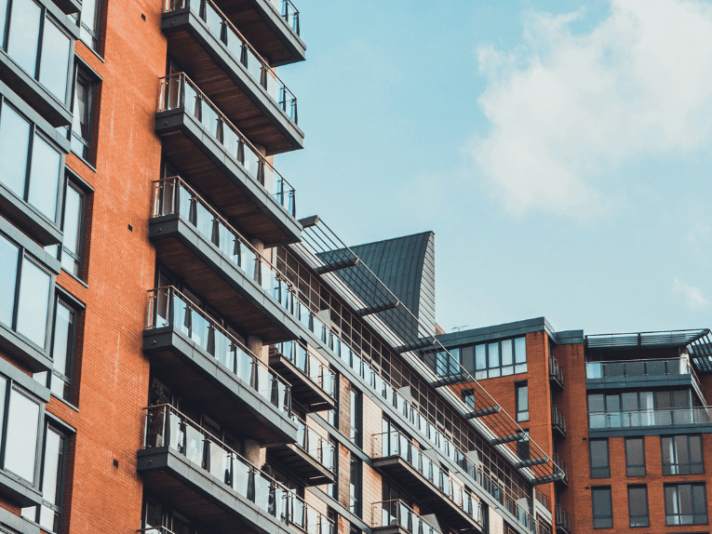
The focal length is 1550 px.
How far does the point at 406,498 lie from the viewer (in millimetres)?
64446

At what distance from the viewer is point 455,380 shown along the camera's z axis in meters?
69.6

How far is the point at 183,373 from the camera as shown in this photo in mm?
37627

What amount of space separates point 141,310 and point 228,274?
3770 millimetres

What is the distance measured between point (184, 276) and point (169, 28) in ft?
21.3

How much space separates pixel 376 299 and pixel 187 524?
133 ft

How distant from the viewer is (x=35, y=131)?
1279 inches

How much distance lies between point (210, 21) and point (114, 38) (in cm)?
423

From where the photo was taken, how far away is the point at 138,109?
1516 inches

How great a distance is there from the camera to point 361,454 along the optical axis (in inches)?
2392

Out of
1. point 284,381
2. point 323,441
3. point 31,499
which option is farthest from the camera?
point 323,441

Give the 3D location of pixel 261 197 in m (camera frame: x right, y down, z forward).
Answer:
(-2.58, -1.88, 42.34)

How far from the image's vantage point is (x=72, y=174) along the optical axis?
3518 centimetres

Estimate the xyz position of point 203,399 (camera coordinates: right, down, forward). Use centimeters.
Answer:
(-386, 336, 3915)

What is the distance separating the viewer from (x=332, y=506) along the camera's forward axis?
5715 cm

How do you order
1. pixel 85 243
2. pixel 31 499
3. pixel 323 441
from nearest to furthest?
pixel 31 499 → pixel 85 243 → pixel 323 441

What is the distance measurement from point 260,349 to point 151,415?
7.95 m

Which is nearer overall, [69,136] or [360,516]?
[69,136]

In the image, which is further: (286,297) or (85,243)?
(286,297)

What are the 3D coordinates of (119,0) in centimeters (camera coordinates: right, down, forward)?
(-583, -658, 3878)

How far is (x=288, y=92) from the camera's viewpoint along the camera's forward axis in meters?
45.6

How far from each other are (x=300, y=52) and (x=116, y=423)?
52.2 feet
